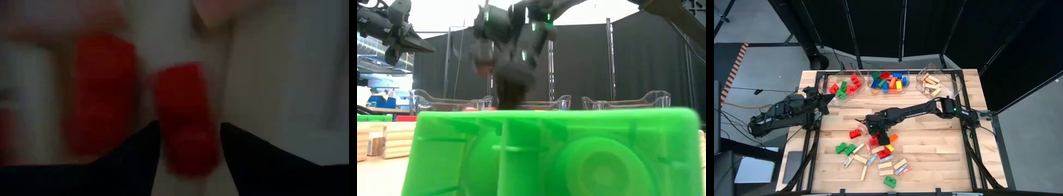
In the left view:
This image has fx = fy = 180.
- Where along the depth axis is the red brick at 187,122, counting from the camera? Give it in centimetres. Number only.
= 9.2
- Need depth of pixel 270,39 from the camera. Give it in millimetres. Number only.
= 111
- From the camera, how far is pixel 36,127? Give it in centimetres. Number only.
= 10.8
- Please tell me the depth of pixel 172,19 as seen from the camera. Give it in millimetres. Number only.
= 111
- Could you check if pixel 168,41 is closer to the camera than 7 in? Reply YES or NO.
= YES
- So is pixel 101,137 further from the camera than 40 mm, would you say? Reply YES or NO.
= YES
